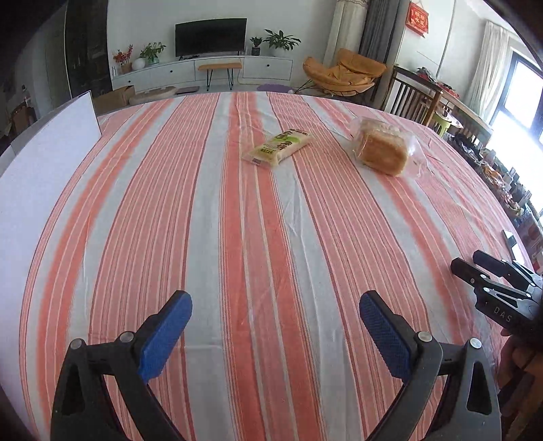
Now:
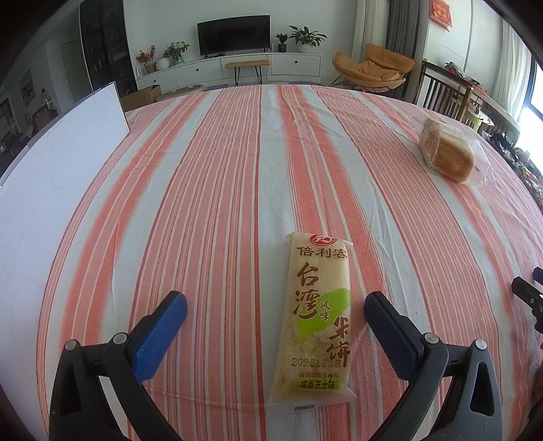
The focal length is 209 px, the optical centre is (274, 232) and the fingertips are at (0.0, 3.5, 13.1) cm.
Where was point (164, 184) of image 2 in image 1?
[126, 184]
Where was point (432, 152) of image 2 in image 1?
[360, 148]
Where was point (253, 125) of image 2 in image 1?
[203, 131]
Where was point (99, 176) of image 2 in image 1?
[74, 176]
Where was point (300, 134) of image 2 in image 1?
[240, 139]
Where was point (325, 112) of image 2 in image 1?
[270, 117]
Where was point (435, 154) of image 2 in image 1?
[362, 150]
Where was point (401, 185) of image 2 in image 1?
[324, 178]
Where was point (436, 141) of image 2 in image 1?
[365, 138]
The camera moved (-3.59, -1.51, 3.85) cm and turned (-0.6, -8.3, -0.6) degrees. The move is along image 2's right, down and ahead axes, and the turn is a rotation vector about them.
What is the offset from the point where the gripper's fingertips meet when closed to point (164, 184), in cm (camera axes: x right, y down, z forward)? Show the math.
Same point in image 1: (126, 184)
Lens distortion: too large to triangulate
Estimated depth ≈ 17.3 cm
Right of the camera ≈ -10.2 cm
Down from the camera ≈ -4.5 cm
Offset = (right, down, depth) − fingertips = (-10.2, -4.5, 17.3) − (0.0, 3.5, 13.1) = (-10.2, -8.0, 4.2) cm
Would the fingertips close on that exact spot? no
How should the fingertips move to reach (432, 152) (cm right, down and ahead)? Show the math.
Same point in image 1: (360, 148)
Lens distortion: too large to triangulate
Estimated depth ≈ 17.5 cm
Right of the camera ≈ 18.1 cm
Down from the camera ≈ -9.2 cm
Offset = (right, down, depth) − fingertips = (18.1, -9.2, 17.5) − (0.0, 3.5, 13.1) = (18.1, -12.7, 4.4) cm
Would the fingertips close on that exact spot? no
